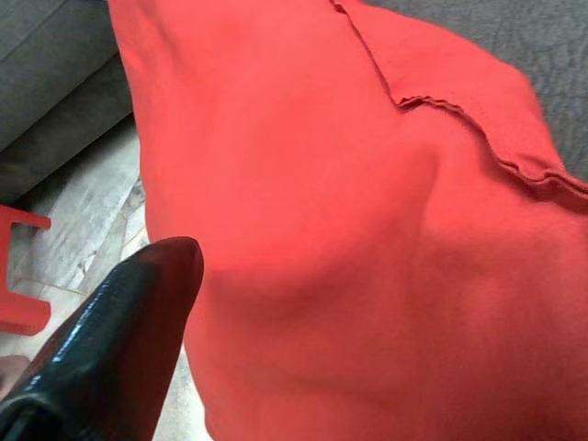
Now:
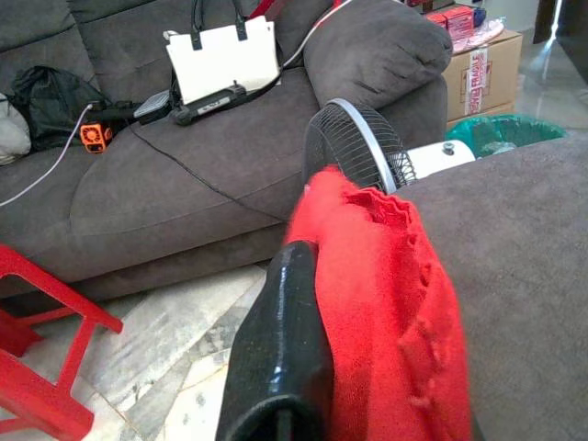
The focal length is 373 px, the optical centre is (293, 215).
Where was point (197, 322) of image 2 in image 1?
[121, 183]
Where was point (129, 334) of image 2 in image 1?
[59, 225]
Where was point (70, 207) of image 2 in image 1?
out of view
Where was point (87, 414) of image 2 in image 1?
[43, 304]
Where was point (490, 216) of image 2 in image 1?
out of view
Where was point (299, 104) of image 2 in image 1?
out of view
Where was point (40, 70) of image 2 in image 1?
out of view
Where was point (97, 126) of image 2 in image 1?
out of view
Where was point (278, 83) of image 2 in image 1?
out of view
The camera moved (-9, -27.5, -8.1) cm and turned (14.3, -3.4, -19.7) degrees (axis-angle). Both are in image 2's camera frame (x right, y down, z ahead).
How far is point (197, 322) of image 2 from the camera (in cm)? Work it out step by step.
In image 1: (121, 183)
Lens distortion: small
Corrected for the turn = (121, 183) rotated by (-14.3, 3.4, 19.7) degrees = (153, 223)
Parallax in y = 223 - 322 = -99 px
Pixels from centre = 223 - 215 = 8 px
Depth = (focal length * move down - pixels from centre * move ahead) / parallax = (373 * (-27.5) - 8 * (-8.1)) / (-99) = (-10257.5 - (-64.8)) / (-99) = -10192.7 / (-99) = 103.0 cm
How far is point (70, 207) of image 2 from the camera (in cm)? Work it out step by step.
In image 1: out of view, so can't triangulate
Estimated depth: about 90.2 cm
